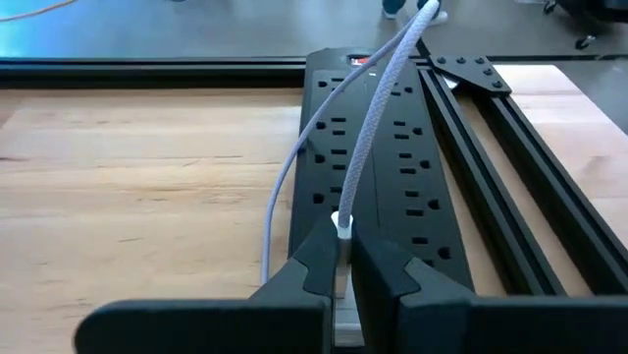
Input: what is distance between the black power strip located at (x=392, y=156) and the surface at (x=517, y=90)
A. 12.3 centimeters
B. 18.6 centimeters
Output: B.
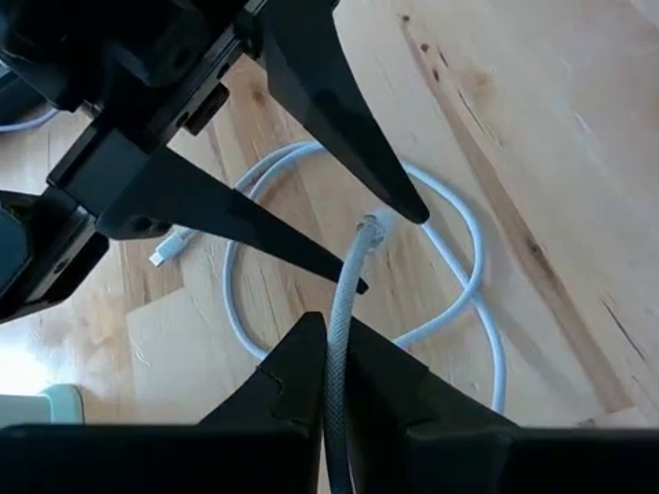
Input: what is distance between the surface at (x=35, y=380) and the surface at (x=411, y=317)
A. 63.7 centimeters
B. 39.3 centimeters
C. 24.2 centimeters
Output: C.
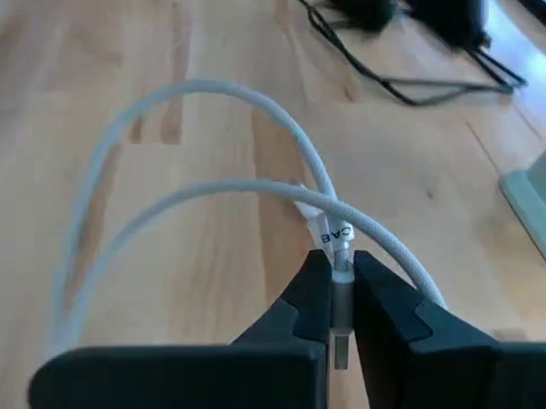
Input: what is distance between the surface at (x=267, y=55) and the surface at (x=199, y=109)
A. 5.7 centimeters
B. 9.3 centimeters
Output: B.
